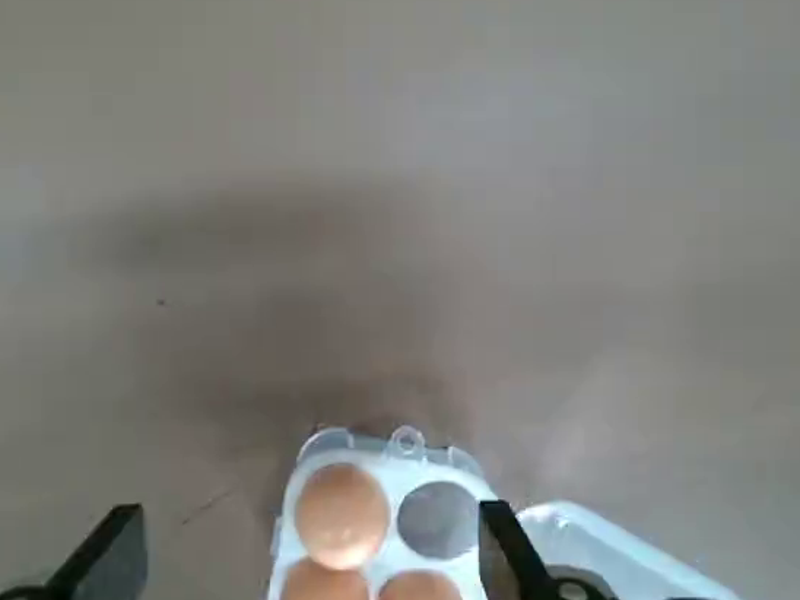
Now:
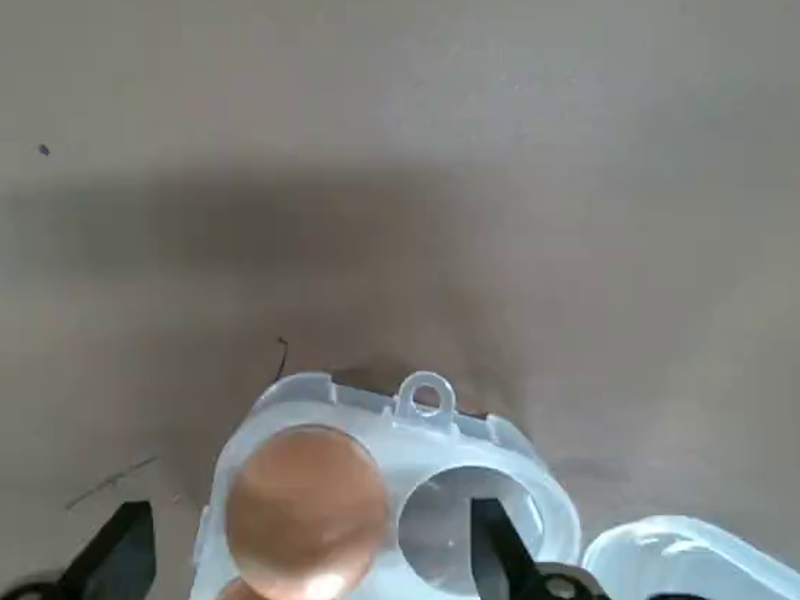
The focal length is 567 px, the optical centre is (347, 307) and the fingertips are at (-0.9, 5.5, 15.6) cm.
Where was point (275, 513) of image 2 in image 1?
[324, 517]
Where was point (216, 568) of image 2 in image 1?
[291, 553]
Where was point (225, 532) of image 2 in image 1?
[296, 530]
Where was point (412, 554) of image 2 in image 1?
[407, 537]
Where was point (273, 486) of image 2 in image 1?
[321, 502]
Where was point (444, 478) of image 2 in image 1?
[421, 489]
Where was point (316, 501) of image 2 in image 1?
[345, 508]
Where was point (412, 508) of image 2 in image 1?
[403, 510]
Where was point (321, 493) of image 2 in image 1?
[348, 503]
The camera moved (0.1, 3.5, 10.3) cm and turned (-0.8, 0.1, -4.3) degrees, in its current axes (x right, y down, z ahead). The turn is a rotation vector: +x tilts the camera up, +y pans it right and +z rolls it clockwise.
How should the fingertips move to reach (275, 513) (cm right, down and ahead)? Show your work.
Match in image 1: (324, 517)
Lens distortion: small
With the camera's turn undone = (324, 517) rotated by (0.8, -0.1, 4.3) degrees = (308, 506)
Shift in x = 308 - 275 = 33 px
Pixels from centre = 308 - 347 = -39 px
Depth = (focal length × move right - pixels from centre × move ahead) / shift = (567 × 0.1 - (-39) × 10.3) / 33 = (56.7 - (-401.7)) / 33 = 458.4 / 33 = 13.9 cm
Right of the camera = (x - centre x) × depth / focal length = (275 - 347) × 13.9 / 567 = -1.8 cm
Down from the camera = (y - centre y) × depth / focal length = (513 - 307) × 13.9 / 567 = 5.1 cm
From the fingertips = (right, down, depth) - fingertips = (-1.8, 5.1, 13.9) - (-0.9, 5.5, 15.6) = (-0.9, -0.4, -1.7) cm
Is that point where the fingertips would close? yes
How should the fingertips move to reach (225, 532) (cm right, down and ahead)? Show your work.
Match in image 1: (296, 530)
Lens distortion: small
With the camera's turn undone = (296, 530) rotated by (0.8, -0.1, 4.3) degrees = (279, 517)
Shift in x = 279 - 225 = 54 px
Pixels from centre = 279 - 347 = -68 px
Depth = (focal length × move right - pixels from centre × move ahead) / shift = (567 × 0.1 - (-68) × 10.3) / 54 = (56.7 - (-700.4)) / 54 = 757.1 / 54 = 14.0 cm
Right of the camera = (x - centre x) × depth / focal length = (225 - 347) × 14.0 / 567 = -3.0 cm
Down from the camera = (y - centre y) × depth / focal length = (532 - 307) × 14.0 / 567 = 5.6 cm
From the fingertips = (right, down, depth) - fingertips = (-3.0, 5.6, 14.0) - (-0.9, 5.5, 15.6) = (-2.1, 0.1, -1.6) cm
Is that point where the fingertips would close? maybe
